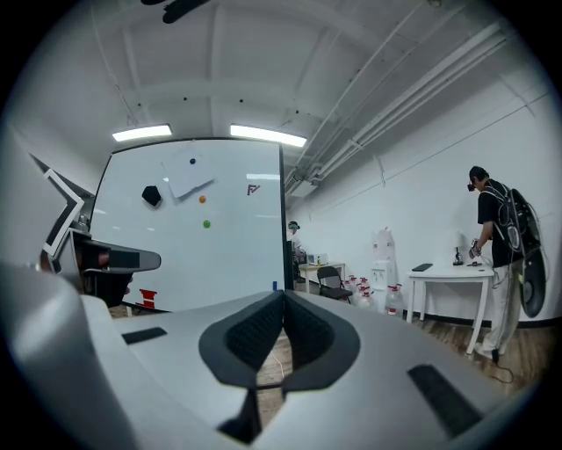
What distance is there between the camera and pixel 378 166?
212.2cm

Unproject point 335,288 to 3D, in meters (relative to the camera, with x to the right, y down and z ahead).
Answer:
(0.946, 1.168, 2.171)

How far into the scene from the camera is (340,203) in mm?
3184

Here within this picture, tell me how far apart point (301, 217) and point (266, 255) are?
468.6 cm

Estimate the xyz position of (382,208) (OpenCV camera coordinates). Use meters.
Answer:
(1.788, -0.278, 2.071)

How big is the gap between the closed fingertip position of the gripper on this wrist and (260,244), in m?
0.488

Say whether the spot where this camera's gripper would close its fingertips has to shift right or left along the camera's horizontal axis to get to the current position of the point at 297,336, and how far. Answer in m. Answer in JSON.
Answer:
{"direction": "right", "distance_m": 0.017}

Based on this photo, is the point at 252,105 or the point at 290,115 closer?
the point at 252,105

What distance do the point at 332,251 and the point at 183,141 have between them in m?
3.519

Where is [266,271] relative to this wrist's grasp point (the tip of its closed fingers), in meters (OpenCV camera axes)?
(-0.068, 0.154, 0.457)

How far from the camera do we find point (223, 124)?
2.470 metres

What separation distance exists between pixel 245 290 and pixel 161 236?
0.461 m

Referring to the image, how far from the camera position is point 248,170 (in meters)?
0.650

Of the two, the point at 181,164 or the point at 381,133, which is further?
the point at 381,133

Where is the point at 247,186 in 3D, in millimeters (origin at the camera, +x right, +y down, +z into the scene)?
(-178, -184, 628)

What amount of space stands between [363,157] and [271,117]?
2.179 metres

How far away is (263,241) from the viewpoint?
1.936ft

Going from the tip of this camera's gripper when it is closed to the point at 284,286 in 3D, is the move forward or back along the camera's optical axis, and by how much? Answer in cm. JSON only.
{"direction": "forward", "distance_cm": 45.9}

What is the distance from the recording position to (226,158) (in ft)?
2.083

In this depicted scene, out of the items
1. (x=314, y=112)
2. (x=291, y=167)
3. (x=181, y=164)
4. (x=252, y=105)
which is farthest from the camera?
(x=291, y=167)

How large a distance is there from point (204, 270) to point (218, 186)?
390mm

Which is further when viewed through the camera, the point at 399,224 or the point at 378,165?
the point at 378,165

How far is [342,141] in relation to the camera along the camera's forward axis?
104.08 inches

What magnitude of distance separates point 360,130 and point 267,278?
2.552 meters

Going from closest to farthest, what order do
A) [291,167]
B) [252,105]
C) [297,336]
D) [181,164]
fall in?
[297,336] < [181,164] < [252,105] < [291,167]

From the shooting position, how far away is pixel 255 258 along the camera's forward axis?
565 mm

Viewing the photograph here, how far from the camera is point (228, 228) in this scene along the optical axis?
56.6 centimetres
